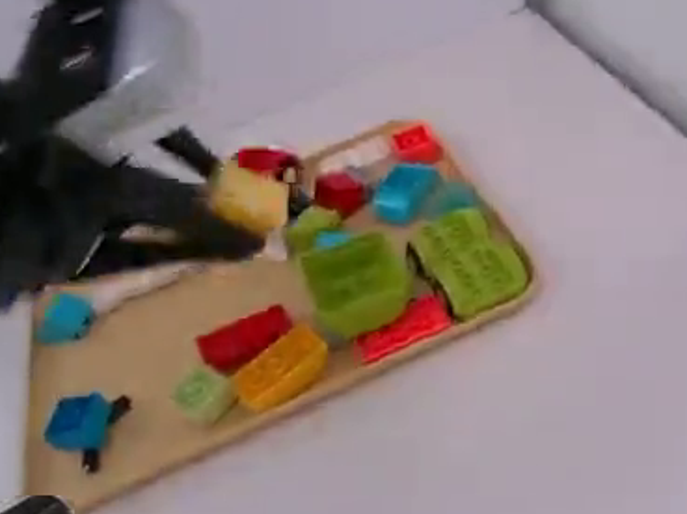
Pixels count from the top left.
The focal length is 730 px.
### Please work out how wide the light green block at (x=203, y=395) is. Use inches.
Around 1.3 inches.

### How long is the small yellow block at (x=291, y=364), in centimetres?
Around 6.5 centimetres.

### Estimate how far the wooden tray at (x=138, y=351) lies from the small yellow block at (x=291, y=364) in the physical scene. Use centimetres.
Around 14.9 centimetres.

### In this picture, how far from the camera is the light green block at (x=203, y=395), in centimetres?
Around 48.1 centimetres.

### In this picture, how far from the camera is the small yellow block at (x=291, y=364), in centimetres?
Around 48.8 centimetres.

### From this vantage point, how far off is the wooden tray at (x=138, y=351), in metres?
Around 0.560 metres.

